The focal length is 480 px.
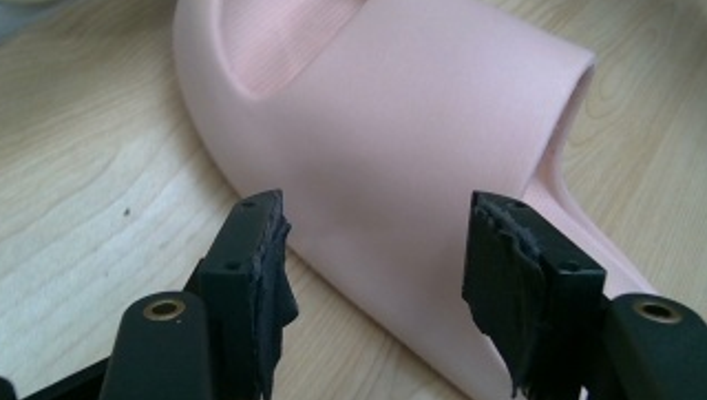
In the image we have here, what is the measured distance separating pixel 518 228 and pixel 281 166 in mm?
82

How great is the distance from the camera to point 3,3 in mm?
152

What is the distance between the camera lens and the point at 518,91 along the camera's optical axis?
13.9 centimetres

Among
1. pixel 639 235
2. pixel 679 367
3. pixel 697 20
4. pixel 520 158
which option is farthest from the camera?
pixel 697 20

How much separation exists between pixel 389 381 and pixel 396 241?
5.9cm

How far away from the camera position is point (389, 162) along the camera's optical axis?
0.141m

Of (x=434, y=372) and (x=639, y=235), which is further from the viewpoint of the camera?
(x=639, y=235)

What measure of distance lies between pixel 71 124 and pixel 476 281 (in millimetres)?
141

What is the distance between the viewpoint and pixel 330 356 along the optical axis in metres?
0.166

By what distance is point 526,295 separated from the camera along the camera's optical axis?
0.272 feet

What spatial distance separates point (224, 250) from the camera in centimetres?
7.9

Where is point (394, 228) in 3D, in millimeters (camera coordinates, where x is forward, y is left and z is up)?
(145, -12, -9)

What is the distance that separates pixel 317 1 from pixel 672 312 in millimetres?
169

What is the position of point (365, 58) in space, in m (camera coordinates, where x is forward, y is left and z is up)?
(0.149, -0.004, 0.043)

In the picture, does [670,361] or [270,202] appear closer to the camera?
[670,361]

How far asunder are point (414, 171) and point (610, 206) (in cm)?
17.1

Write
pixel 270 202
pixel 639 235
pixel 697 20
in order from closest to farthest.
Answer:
1. pixel 270 202
2. pixel 639 235
3. pixel 697 20

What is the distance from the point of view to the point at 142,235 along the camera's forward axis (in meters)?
0.155

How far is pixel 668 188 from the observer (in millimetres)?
288

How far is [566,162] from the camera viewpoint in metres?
0.259

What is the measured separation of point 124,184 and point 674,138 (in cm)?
32.0

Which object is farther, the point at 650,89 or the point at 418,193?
the point at 650,89

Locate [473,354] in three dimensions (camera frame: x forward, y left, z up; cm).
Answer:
(15.8, -4.0, -5.1)
